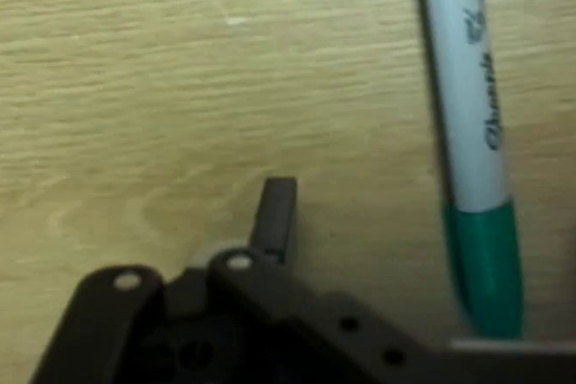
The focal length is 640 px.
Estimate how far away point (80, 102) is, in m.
0.212
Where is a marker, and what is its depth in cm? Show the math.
Pixel: (481, 236)
Edges: (440, 121), (500, 115)
Apparent size = √((500 − 440)² + (121 − 115)²) = 60 px
True size ≈ 1.7 cm
Distance = focal length × true size / apparent size = 640 × 1.7 / 60 = 18.1 cm
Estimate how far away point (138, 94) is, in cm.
21.0
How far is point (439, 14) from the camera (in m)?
0.179
